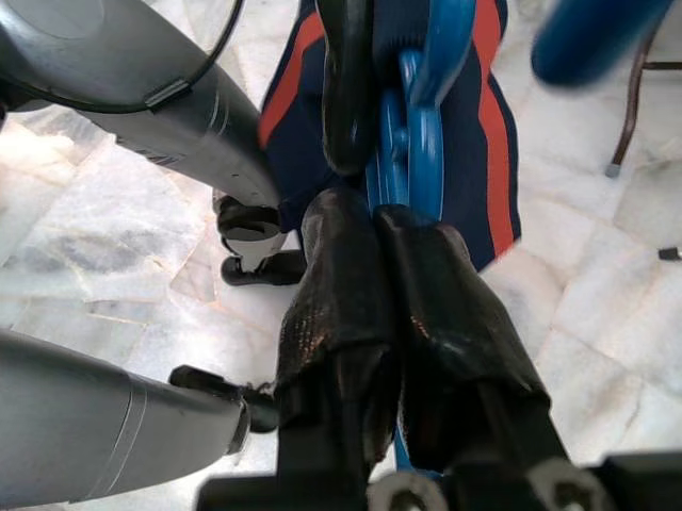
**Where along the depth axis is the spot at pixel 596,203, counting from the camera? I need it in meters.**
around 0.919 m

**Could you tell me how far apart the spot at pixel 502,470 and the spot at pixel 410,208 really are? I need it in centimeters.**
around 4.6 cm

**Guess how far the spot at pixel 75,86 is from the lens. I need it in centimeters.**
around 24.8 cm

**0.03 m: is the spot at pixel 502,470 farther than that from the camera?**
yes

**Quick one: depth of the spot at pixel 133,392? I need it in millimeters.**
around 274 mm

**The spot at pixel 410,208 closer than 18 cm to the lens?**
yes

